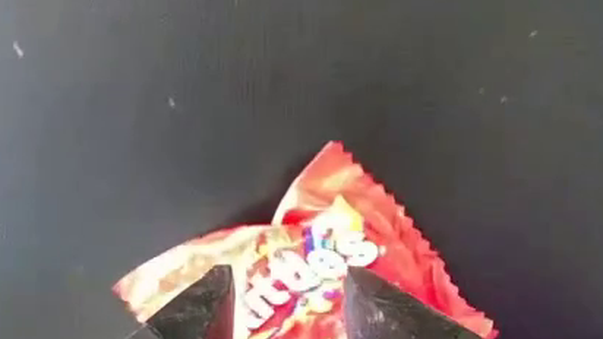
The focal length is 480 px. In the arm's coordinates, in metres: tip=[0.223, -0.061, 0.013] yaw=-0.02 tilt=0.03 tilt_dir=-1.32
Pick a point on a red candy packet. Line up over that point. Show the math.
Red candy packet: pixel (343, 227)
Going straight down, the gripper lands at: (289, 261)
Error right in the picture: about 0.014 m
Error up in the picture: about 0.009 m
Picture right, in the arm's axes = (cos(yaw), sin(yaw)) = (cos(-0.02), sin(-0.02)) = (1.000, -0.020)
Picture up, in the arm's axes = (-sin(yaw), cos(yaw)) = (0.020, 1.000)
Move = error right * picture right + error up * picture up = 0.014 * (1.000, -0.020) + 0.009 * (0.020, 1.000) = (0.014, 0.009) m
Target = tip + move = (0.223, -0.061) + (0.014, 0.009) = (0.237, -0.052) m
Distance to move = sqrt(0.014^2 + 0.009^2) = 0.017 m
Already lined up (within 0.02 m)? 0.017 < 0.02, so yes
